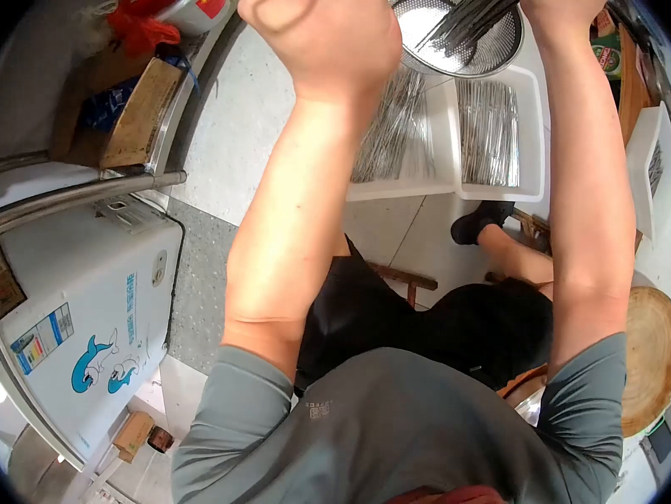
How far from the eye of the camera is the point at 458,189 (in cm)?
59.5

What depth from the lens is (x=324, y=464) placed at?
0.496 feet

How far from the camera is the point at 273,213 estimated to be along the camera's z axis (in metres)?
0.170

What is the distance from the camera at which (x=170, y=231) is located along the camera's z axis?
0.703 m

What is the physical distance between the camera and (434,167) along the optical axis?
681 mm

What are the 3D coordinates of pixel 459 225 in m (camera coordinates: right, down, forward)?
(0.376, -0.081, 0.716)

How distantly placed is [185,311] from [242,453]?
0.933 metres

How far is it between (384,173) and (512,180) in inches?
16.69

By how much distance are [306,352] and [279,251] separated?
8.74 inches

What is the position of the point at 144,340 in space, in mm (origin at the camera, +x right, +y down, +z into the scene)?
(-699, 318, 710)

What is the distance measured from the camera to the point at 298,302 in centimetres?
23.4

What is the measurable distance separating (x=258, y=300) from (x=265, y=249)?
4.7 centimetres

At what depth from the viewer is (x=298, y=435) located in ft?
0.573

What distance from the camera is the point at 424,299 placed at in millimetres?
777

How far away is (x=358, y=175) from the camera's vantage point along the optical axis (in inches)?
27.76

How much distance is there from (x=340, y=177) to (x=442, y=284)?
2.414ft

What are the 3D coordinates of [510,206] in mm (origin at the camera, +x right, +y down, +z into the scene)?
(551, -148, 672)
